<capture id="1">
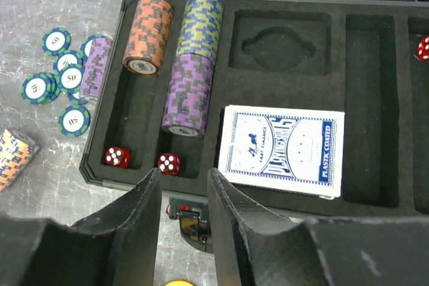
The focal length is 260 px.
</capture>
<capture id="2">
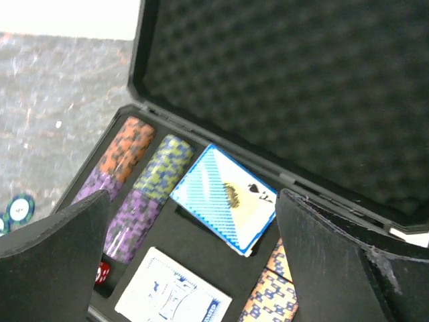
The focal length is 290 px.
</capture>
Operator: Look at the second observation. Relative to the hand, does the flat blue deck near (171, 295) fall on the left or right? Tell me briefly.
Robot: Left, that's it.
